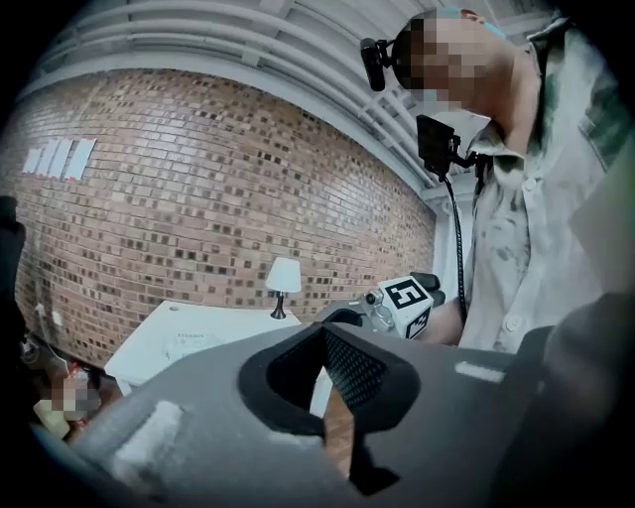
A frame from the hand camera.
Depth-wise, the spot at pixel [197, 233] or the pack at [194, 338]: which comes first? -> the pack at [194, 338]
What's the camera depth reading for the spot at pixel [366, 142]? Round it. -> ~134 cm
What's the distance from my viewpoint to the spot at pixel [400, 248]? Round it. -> ~171 cm
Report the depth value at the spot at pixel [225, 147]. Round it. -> ~72 cm
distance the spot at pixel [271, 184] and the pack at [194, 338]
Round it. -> ~90 cm
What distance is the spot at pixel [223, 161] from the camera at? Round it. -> ~73 cm
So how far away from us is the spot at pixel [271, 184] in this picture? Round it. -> ~90 cm
